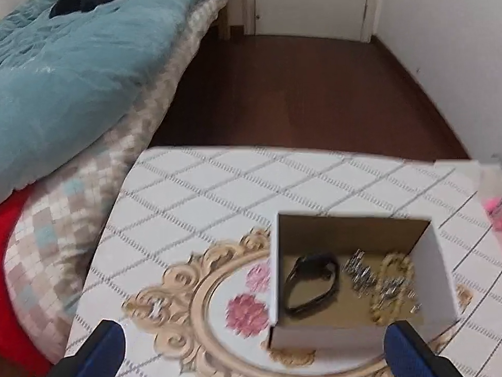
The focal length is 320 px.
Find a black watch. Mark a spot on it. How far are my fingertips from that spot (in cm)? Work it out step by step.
Where the fingertips would meet: at (252, 312), depth ≈ 13.1 cm
Black watch: at (311, 267), depth ≈ 32.9 cm
Forward = object depth − fingertip depth = 32.9 − 13.1 = 19.8 cm
Right of the fingertips ≈ 6.2 cm
Down from the fingertips ≈ 0.4 cm
Total distance = √(forward² + right² + down²) = √(19.8² + 6.2² + 0.4²) = 20.8 cm
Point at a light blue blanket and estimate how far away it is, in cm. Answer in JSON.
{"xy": [31, 92], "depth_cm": 34.2}
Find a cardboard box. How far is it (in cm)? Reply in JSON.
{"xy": [383, 236], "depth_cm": 32.9}
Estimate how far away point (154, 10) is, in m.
0.642
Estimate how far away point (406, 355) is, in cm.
8.9
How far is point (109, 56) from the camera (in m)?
0.445
